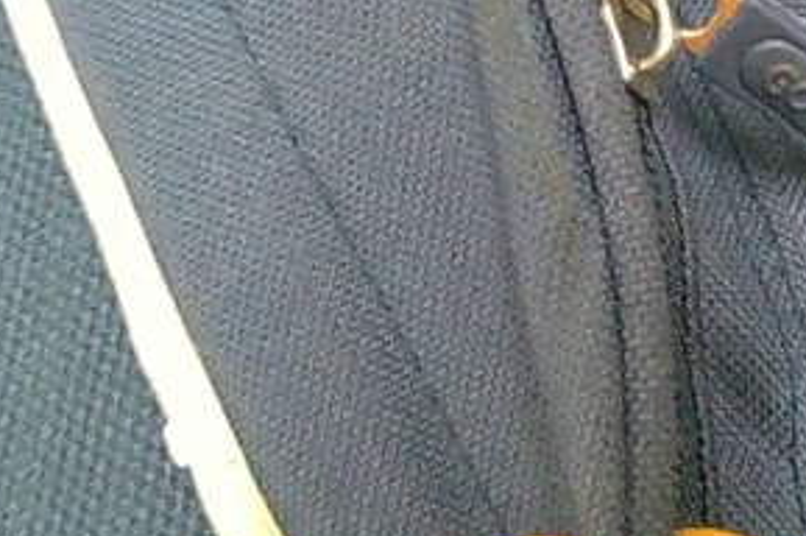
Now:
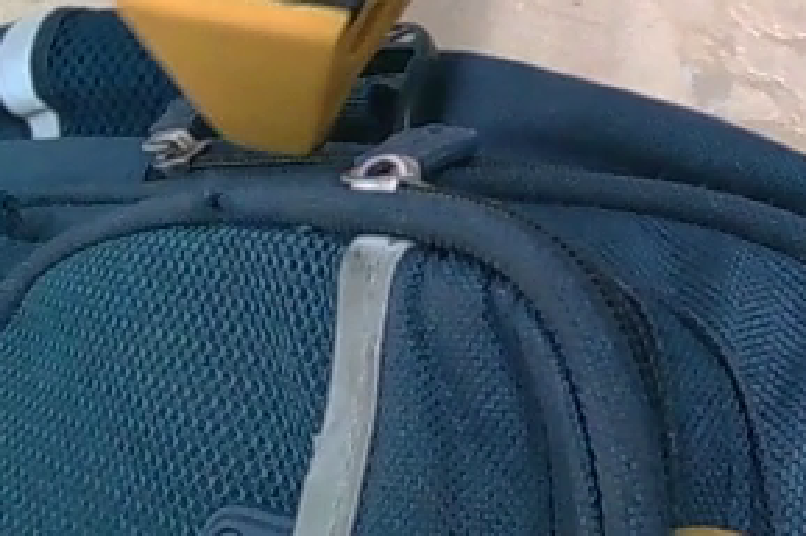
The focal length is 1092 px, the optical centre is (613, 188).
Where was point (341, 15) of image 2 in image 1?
moved
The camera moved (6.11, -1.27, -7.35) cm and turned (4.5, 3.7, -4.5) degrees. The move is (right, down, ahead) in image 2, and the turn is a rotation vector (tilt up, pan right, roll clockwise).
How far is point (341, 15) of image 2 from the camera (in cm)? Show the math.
In image 1: it moved, so can't triangulate
Estimated depth ≈ 14.9 cm
